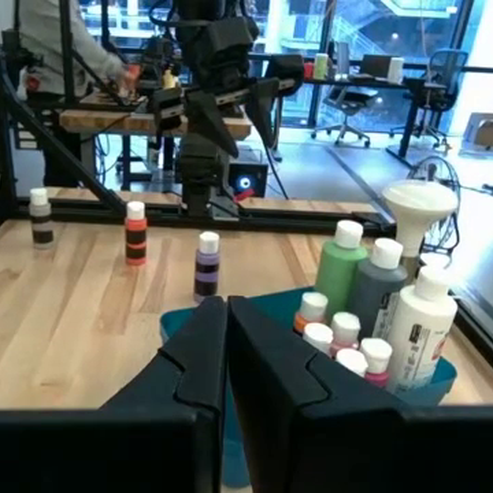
Prompt: Depth-wise, the tall white bottle at x=427, y=306 or the big green bottle at x=345, y=252: which comes first? Reply in plain English.
Response: The tall white bottle is nearer.

Prompt: Work out how long the tall white bottle at x=427, y=306 is. Reply in plain English.
Response: 114 mm or so.

